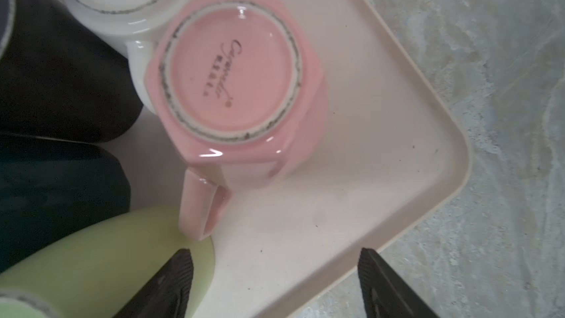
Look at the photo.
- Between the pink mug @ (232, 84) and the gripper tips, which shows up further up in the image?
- In the image, the pink mug @ (232, 84) appears further up.
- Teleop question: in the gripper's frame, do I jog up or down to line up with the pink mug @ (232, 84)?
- For pointing at the pink mug @ (232, 84), the required vertical shift in the tool frame is up.
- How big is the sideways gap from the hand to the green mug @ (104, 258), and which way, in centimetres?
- 7.4 cm left to line up with the green mug @ (104, 258).
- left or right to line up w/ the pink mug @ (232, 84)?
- Easy: left.
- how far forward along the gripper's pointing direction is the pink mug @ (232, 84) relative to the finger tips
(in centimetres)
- I'd say 1.2 cm.
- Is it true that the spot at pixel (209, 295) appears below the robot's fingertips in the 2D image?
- Yes.
